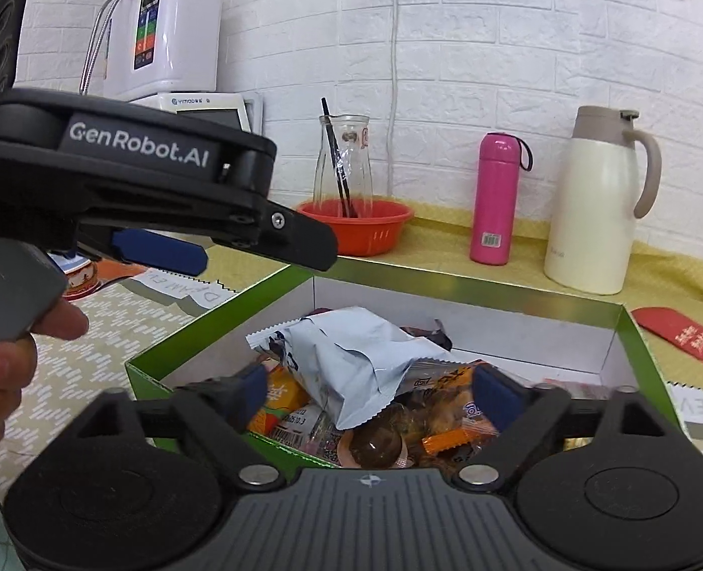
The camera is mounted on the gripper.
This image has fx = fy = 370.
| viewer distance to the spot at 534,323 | 275mm |
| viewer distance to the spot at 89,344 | 302mm |
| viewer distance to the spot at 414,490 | 54mm |
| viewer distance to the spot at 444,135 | 582mm |
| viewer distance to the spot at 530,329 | 278mm |
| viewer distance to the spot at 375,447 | 151mm |
